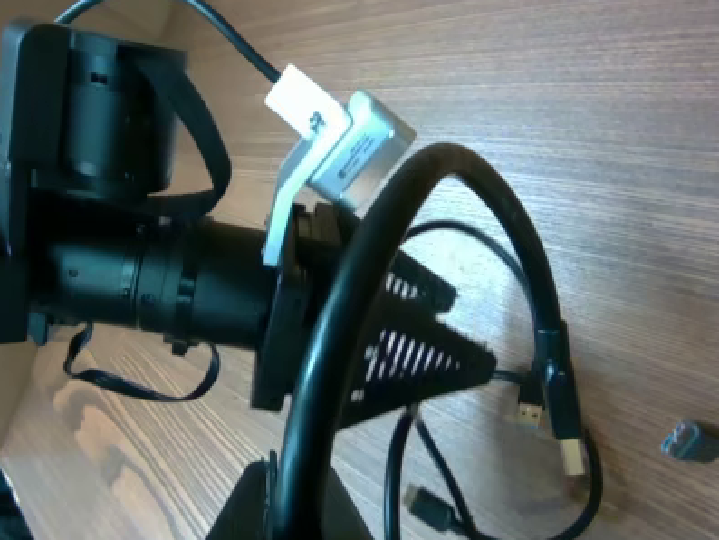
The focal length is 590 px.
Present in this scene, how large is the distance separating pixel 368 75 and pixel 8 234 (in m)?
0.38

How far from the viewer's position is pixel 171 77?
220 millimetres

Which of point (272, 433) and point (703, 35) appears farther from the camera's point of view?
point (272, 433)

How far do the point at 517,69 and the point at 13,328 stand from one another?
0.36m

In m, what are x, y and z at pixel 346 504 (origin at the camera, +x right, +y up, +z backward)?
(-0.002, -0.030, -0.076)

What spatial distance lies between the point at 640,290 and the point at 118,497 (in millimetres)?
535

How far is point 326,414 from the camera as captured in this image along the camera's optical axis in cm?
7.6

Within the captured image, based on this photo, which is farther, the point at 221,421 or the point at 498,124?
the point at 221,421

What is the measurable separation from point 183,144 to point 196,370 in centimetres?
29.4

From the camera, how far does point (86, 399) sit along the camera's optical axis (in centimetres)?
69.6

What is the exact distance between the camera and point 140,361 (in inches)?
25.11

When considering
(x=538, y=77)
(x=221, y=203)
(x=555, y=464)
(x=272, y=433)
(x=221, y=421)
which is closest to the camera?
(x=555, y=464)

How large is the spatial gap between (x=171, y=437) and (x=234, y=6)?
1.707 feet

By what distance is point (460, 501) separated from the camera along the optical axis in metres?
0.36

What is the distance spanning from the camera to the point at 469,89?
1.474ft

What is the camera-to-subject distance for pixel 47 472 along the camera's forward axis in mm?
713

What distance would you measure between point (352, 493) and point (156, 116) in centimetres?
29.9

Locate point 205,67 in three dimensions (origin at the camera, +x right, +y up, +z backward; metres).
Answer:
(-0.195, 0.255, -0.725)

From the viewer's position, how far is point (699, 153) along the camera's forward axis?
33.7cm

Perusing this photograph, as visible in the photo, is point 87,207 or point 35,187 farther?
point 87,207

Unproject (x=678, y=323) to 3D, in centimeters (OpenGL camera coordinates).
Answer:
(16.2, -2.8, -32.1)

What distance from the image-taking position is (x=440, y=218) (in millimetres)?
433

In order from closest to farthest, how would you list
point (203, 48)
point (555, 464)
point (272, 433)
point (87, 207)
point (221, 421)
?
1. point (87, 207)
2. point (555, 464)
3. point (272, 433)
4. point (221, 421)
5. point (203, 48)
